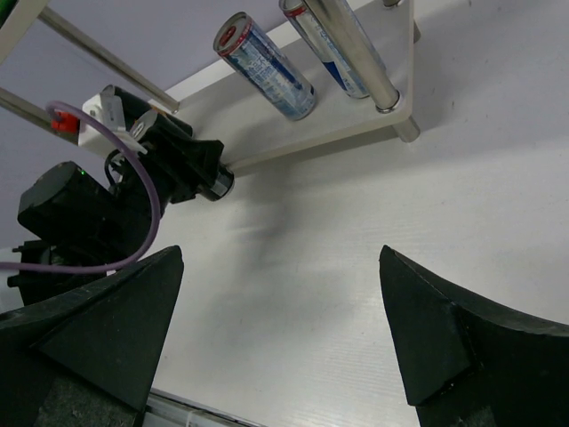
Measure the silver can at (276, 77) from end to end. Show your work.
Actual size ≈ 14.1 cm
Edges: (223, 25), (310, 111)
Size in pixels = √((310 − 223)² + (111 − 25)²) = 122 px
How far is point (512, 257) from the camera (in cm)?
30.3
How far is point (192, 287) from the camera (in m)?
0.560
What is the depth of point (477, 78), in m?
0.389
